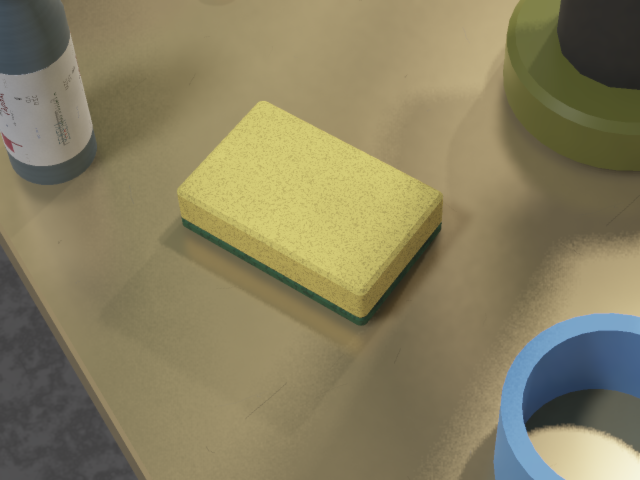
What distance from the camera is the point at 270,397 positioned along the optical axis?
2.183 feet

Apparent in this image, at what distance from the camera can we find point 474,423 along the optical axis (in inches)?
25.76

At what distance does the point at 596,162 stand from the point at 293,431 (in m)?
0.201

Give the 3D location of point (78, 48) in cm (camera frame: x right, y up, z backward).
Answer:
(-12.6, 10.0, -79.1)

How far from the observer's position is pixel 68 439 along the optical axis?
1503 millimetres

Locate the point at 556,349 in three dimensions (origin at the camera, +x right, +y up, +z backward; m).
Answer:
(0.097, -0.045, -0.623)

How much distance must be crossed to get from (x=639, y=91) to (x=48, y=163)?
28.3cm

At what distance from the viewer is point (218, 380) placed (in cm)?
67.1

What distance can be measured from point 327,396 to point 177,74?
0.676 ft

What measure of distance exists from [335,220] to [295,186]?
0.089 feet

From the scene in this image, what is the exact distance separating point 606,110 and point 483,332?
0.122 m

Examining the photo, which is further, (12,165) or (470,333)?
(12,165)

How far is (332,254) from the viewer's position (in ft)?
2.215

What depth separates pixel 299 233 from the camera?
68.3cm

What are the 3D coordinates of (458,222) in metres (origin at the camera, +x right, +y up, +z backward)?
(0.066, 0.008, -0.717)

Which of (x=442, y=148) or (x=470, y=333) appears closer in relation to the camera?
(x=470, y=333)

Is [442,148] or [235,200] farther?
[442,148]

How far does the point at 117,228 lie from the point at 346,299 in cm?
12.3

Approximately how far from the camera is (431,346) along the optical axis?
0.678 m

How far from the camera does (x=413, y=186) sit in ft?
2.283

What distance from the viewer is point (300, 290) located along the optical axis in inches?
27.33
